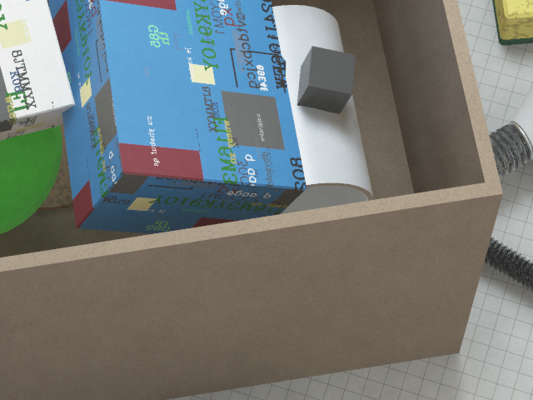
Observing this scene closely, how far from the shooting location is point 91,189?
0.758 metres

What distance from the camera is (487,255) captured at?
0.934 m

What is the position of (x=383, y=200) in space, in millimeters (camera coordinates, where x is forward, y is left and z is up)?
(727, -51, 0)

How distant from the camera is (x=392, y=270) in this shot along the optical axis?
2.598ft

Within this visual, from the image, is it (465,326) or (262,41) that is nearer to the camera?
(262,41)

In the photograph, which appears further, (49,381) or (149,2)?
(49,381)

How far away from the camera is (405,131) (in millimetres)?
961

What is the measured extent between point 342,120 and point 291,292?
0.487 feet

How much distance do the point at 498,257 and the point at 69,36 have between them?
28.3 cm

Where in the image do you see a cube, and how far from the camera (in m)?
[326,79], 0.888 m

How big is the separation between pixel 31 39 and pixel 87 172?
7.0cm

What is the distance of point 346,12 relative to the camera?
1012 mm

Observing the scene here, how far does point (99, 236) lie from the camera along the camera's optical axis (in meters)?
0.957

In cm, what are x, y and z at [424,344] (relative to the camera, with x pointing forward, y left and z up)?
(90.4, -8.5, -7.8)

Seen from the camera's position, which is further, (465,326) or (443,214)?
(465,326)

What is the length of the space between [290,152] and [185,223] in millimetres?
60

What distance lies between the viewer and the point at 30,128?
0.824 metres

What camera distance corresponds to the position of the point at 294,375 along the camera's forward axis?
3.011 ft
